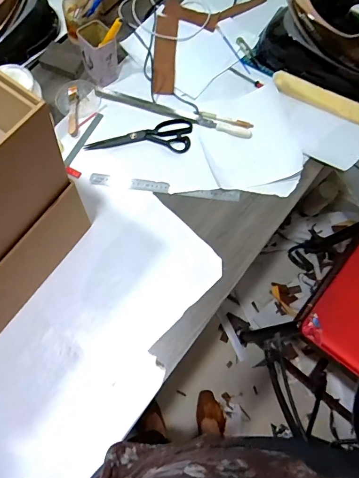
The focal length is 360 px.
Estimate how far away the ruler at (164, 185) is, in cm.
78.5
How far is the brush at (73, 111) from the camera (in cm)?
84.0
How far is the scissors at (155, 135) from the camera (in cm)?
82.2
